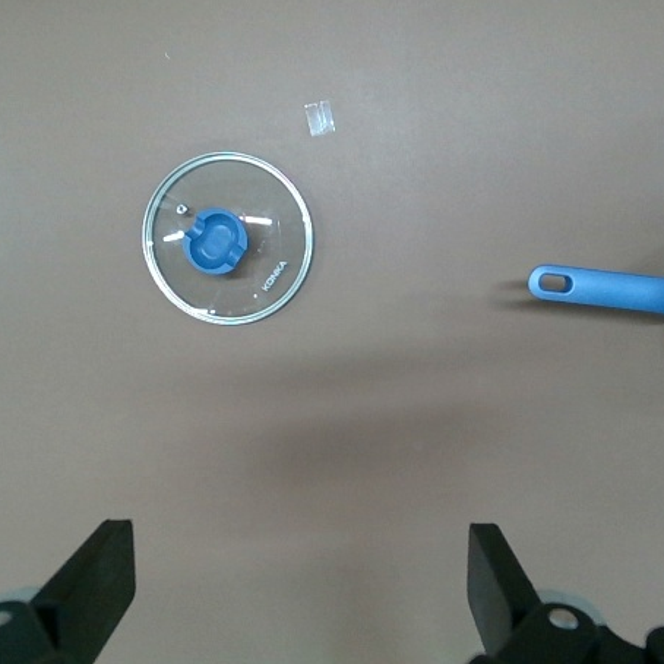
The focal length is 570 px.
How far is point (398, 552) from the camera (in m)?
0.618
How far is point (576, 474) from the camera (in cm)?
59.6
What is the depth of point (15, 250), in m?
0.580
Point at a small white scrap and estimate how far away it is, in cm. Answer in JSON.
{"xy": [321, 119], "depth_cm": 54.9}
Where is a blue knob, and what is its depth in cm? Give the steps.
Location: (215, 240)
Opposite edges: (197, 269), (234, 214)
Span in the image = sqrt((234 - 197)**2 + (269 - 214)**2) = 66 px
Real span ~ 6.2 cm
Distance from the camera = focal length * real span / span in the image = 570 * 6.2 / 66 = 53.5 cm
